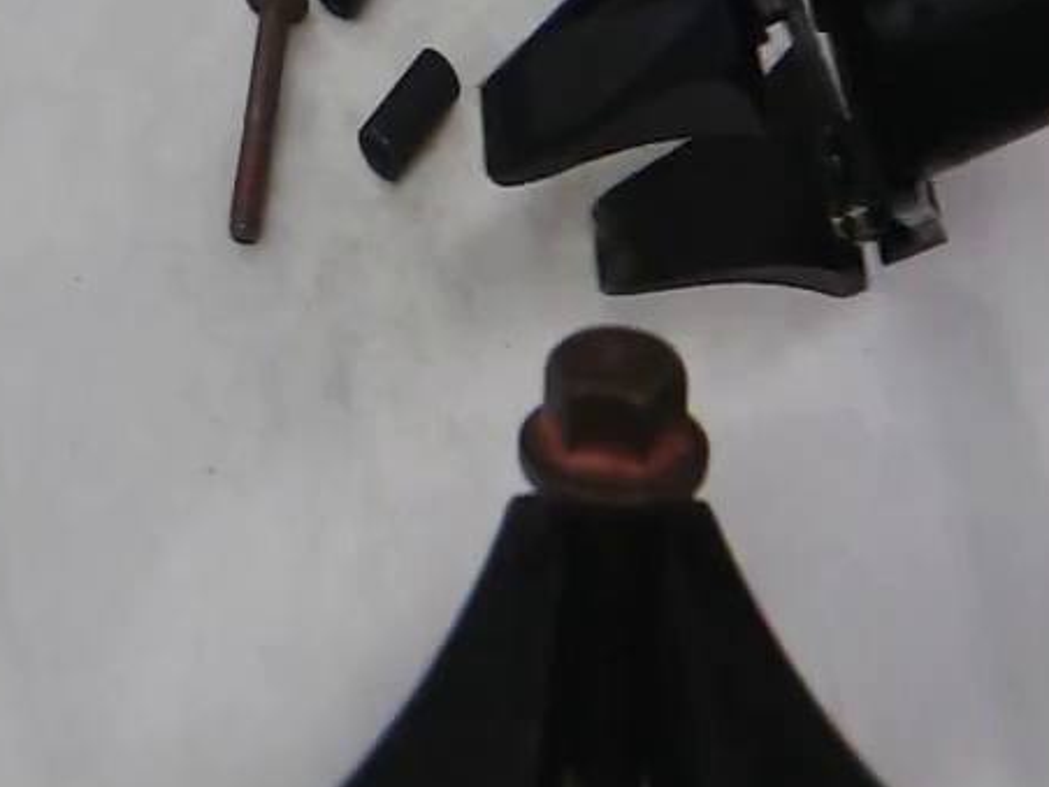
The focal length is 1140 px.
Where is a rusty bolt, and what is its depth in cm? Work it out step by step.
Location: (616, 414)
Edges: (613, 328), (613, 500)
Apparent size = 500 − 328 = 172 px
True size ≈ 1.6 cm
Distance = focal length × true size ÷ apparent size = 1140 × 1.6 ÷ 172 = 10.6 cm
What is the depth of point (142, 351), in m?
0.285
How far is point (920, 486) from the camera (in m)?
0.321
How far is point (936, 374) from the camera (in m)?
0.338
